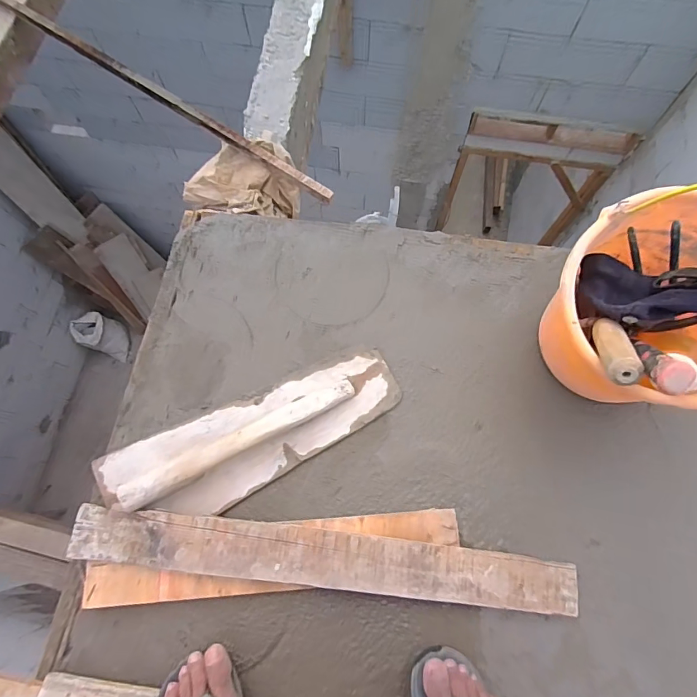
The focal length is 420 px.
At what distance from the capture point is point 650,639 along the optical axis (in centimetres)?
55.6

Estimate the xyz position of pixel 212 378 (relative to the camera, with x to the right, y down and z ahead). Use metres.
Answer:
(-0.230, 0.050, 0.712)

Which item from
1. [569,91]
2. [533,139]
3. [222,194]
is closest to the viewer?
[222,194]

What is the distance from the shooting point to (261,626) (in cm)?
59.5

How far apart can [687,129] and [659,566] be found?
192.1cm

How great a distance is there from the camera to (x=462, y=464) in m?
0.665

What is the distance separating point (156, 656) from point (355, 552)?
30.7 cm

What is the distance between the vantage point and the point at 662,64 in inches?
67.52

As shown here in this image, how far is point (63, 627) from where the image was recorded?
0.587 meters

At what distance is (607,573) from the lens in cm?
60.1

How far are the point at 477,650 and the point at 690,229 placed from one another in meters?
0.661

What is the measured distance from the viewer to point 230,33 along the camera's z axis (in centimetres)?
197.6

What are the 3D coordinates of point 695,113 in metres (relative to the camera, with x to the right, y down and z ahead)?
(1.398, -0.948, 1.699)

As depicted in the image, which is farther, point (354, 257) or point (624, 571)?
point (354, 257)

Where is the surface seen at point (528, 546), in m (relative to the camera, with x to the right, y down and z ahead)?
(0.267, 0.295, 0.628)

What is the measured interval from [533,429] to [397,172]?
88.93 inches

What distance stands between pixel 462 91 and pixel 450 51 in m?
0.215

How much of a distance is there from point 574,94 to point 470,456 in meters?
2.058

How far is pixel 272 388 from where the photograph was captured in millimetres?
695

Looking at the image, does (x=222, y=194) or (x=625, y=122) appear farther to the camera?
(x=625, y=122)

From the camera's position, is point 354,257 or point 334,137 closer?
point 354,257

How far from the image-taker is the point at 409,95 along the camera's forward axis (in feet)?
6.994

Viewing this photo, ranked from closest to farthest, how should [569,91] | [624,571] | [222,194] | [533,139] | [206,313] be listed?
1. [624,571]
2. [206,313]
3. [222,194]
4. [569,91]
5. [533,139]
